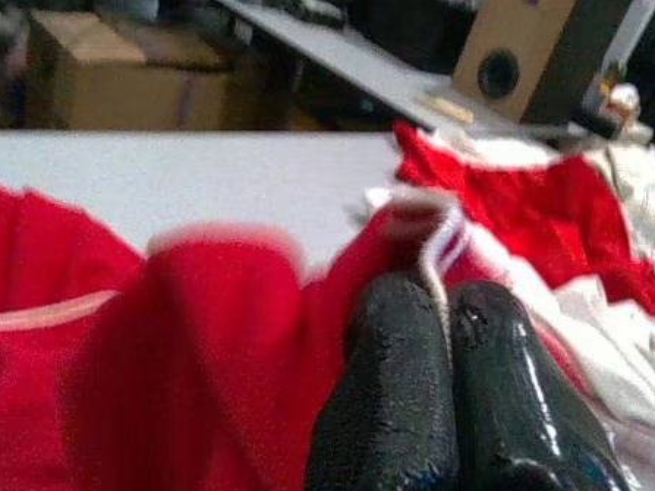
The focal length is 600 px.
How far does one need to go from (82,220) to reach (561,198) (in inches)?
23.43

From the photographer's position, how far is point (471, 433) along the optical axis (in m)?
0.062

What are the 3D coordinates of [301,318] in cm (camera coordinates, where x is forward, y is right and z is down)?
(11.0, -0.5, 1.4)

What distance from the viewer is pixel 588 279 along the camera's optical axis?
58.1 centimetres

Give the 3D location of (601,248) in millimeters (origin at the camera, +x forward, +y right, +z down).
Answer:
(710, 342, 4)

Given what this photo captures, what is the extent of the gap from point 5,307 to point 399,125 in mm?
682

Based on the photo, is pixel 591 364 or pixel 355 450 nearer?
pixel 355 450

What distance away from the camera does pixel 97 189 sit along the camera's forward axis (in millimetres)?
558

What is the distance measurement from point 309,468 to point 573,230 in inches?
28.63

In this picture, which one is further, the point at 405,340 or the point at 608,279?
the point at 608,279

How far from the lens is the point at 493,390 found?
6.4 cm

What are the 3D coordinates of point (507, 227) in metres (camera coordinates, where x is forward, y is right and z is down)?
(0.754, 0.234, -0.022)

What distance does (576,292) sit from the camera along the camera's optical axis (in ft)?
1.845

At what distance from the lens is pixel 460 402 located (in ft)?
0.219

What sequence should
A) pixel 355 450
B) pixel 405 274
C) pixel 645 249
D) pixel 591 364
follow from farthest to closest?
pixel 645 249, pixel 591 364, pixel 405 274, pixel 355 450

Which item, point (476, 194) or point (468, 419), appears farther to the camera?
point (476, 194)

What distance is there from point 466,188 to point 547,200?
113 mm

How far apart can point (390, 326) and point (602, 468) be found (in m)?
0.029

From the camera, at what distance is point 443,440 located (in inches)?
2.34

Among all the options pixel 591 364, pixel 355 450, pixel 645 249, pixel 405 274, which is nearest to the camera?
pixel 355 450

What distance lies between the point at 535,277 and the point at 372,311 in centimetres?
53.0

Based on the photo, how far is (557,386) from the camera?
66 mm

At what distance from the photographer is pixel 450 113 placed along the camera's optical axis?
3.757ft
